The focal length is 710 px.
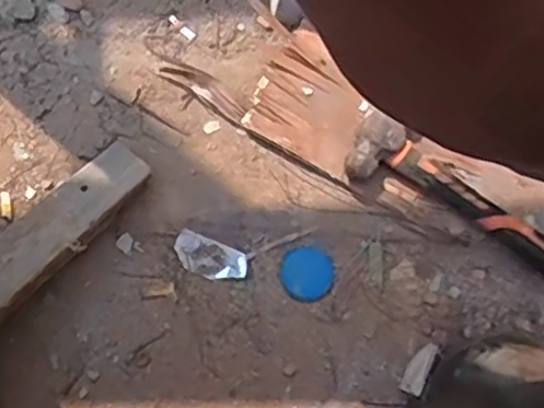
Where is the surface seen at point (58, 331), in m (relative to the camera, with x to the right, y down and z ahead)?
(-0.213, 0.128, 0.690)

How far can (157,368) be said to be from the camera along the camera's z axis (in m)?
0.702

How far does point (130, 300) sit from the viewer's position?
2.345ft

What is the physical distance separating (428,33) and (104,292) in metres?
0.552

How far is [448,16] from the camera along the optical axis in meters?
0.220

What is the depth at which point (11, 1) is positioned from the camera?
2.562 ft

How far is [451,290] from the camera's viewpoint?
2.535ft

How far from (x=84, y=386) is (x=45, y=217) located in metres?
0.171

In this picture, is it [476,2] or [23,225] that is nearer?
[476,2]

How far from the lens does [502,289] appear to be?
0.777m

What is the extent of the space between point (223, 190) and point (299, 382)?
21.0cm

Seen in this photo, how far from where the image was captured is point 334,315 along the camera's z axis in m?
0.740

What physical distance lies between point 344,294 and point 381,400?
110mm

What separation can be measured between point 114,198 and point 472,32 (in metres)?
0.507

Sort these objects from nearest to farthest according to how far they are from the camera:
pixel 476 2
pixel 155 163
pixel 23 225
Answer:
pixel 476 2 → pixel 23 225 → pixel 155 163

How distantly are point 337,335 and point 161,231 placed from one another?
0.209 m

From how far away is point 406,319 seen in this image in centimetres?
74.8

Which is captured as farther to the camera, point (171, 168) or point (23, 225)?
point (171, 168)

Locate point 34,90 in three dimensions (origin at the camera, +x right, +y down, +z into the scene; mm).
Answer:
(-257, -124, 752)

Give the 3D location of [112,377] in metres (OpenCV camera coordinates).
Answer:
(-0.158, 0.173, 0.690)

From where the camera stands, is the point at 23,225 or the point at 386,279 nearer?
the point at 23,225

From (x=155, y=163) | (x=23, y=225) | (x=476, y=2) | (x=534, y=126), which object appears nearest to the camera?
(x=476, y=2)

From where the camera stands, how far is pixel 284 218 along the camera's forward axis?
0.750 metres
